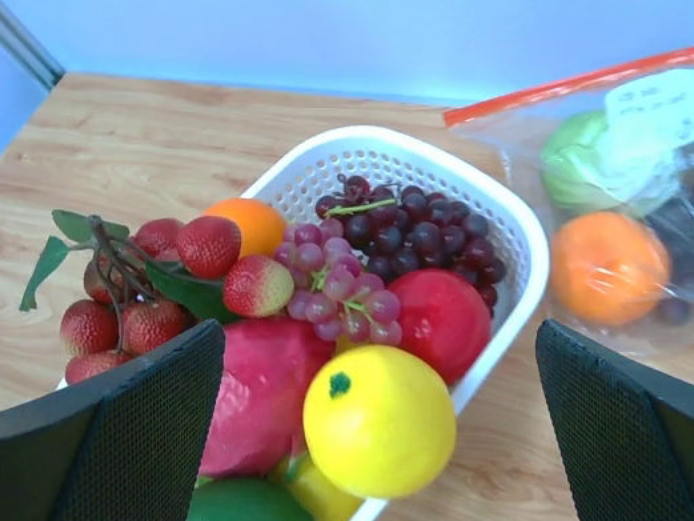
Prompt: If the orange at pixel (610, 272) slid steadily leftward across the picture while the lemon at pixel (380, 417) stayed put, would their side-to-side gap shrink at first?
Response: yes

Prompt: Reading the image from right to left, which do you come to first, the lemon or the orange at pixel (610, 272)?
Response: the orange

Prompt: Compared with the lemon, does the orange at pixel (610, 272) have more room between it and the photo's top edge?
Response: no

